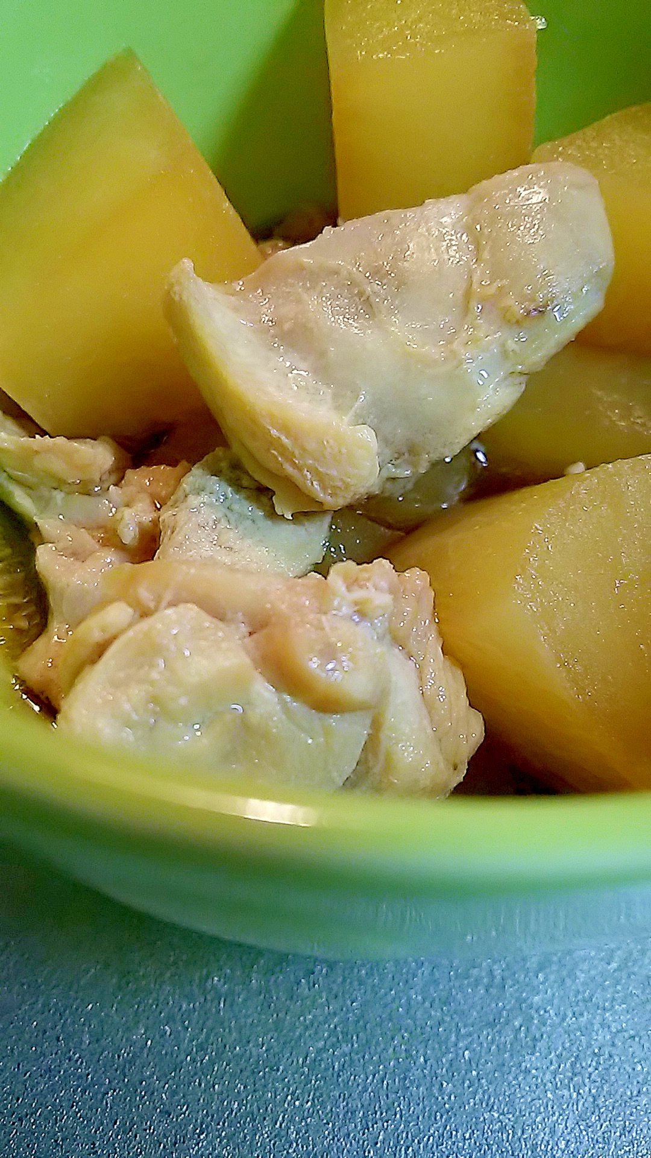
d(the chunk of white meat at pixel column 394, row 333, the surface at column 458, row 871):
6.8cm
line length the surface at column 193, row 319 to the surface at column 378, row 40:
5.1cm
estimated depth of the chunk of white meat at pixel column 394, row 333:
16.4cm
